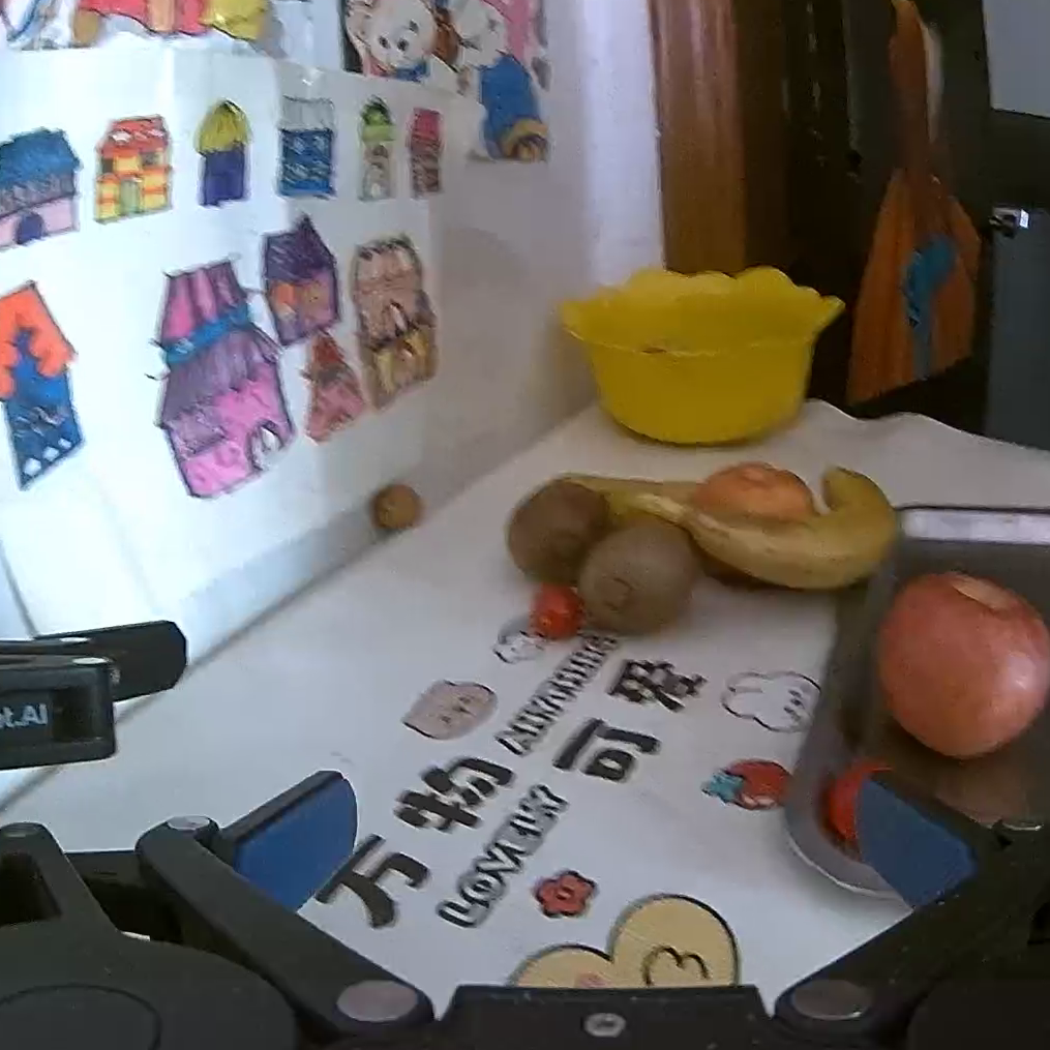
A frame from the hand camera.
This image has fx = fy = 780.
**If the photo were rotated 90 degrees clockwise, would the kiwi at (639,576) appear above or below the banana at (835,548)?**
Above

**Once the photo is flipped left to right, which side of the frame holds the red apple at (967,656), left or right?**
Left

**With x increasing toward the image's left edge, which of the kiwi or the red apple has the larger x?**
The kiwi

